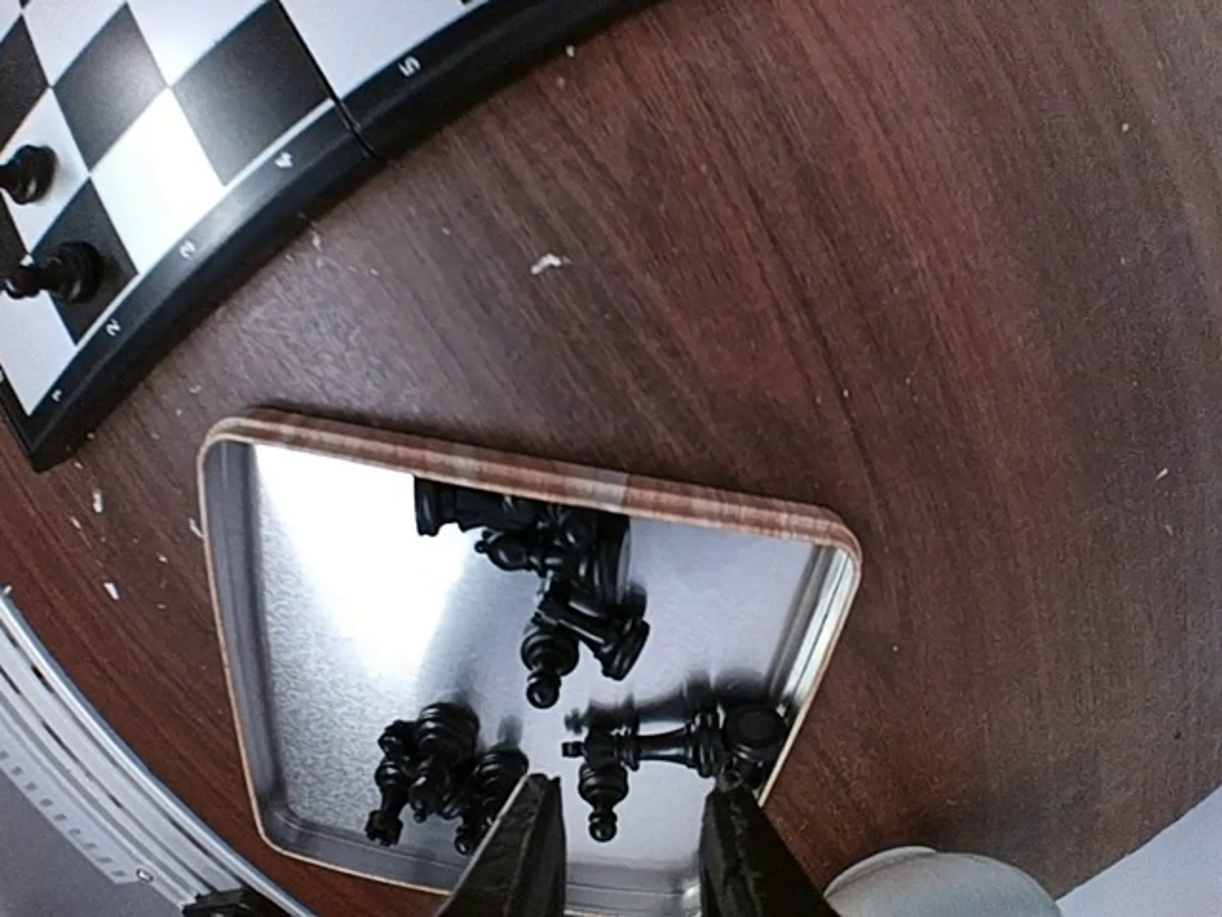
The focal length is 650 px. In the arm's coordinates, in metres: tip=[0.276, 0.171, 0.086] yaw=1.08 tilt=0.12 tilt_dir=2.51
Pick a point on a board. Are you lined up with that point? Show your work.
Board: at (201, 125)
Spot straight below the gripper: (624, 597)
Error right in the image: about -0.091 m
Error up in the image: about 0.119 m
Image right, in the arm's axes = (cos(yaw), sin(yaw)) = (cos(1.08), sin(1.08)) = (0.471, 0.882)
Image up, in the arm's axes = (-sin(yaw), cos(yaw)) = (-0.882, 0.471)
Move = error right * image right + error up * image up = -0.091 * (0.471, 0.882) + 0.119 * (-0.882, 0.471) = (-0.148, -0.024) m
Goal = tip + move = (0.276, 0.171) + (-0.148, -0.024) = (0.128, 0.147) m
Distance to move = sqrt((-0.148)^2 + (-0.024)^2) = 0.150 m
Lined up (within 0.02 m)? 0.150 >= 0.02, so no
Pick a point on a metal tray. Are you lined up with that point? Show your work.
Metal tray: at (354, 619)
Spot straight below the gripper: (624, 597)
Error right in the image: about -0.075 m
Error up in the image: about -0.012 m
Image right, in the arm's axes = (cos(yaw), sin(yaw)) = (cos(1.08), sin(1.08)) = (0.471, 0.882)
Image up, in the arm's axes = (-sin(yaw), cos(yaw)) = (-0.882, 0.471)
Move = error right * image right + error up * image up = -0.075 * (0.471, 0.882) + (-0.012) * (-0.882, 0.471) = (-0.025, -0.072) m
Goal = tip + move = (0.276, 0.171) + (-0.025, -0.072) = (0.251, 0.099) m
Distance to move = sqrt((-0.025)^2 + (-0.072)^2) = 0.076 m
Lined up (within 0.02 m)? 0.076 >= 0.02, so no
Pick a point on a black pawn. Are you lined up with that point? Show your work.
Black pawn: at (69, 272)
Spot straight below the gripper: (624, 597)
Error right in the image: about -0.132 m
Error up in the image: about 0.092 m
Image right, in the arm's axes = (cos(yaw), sin(yaw)) = (cos(1.08), sin(1.08)) = (0.471, 0.882)
Image up, in the arm's axes = (-sin(yaw), cos(yaw)) = (-0.882, 0.471)
Move = error right * image right + error up * image up = -0.132 * (0.471, 0.882) + 0.092 * (-0.882, 0.471) = (-0.143, -0.073) m
Goal = tip + move = (0.276, 0.171) + (-0.143, -0.073) = (0.133, 0.098) m
Distance to move = sqrt((-0.143)^2 + (-0.073)^2) = 0.161 m
Lined up (within 0.02 m)? 0.161 >= 0.02, so no
